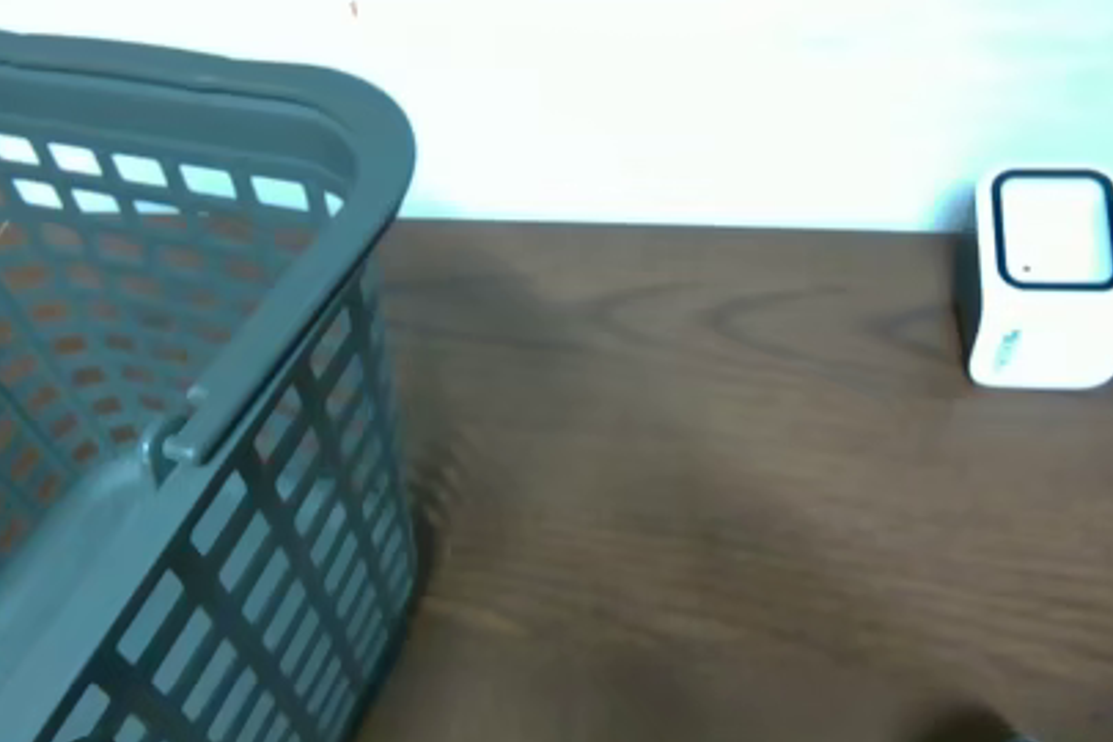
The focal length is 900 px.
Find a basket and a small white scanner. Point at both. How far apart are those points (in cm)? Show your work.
Basket: at (34, 515), depth ≈ 52.2 cm
Small white scanner: at (1048, 273), depth ≈ 52.1 cm
Difference in the image plane ≈ 61.3 cm
Depth difference = 52.2 - 52.1 = 0.1 cm
Straight-line distance = √(difference in the image plane² + depth difference²) = √(61.3² + 0.1²) = 61.3 cm
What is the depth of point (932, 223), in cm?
64.5
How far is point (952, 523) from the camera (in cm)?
50.7
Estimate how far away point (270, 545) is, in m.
0.298
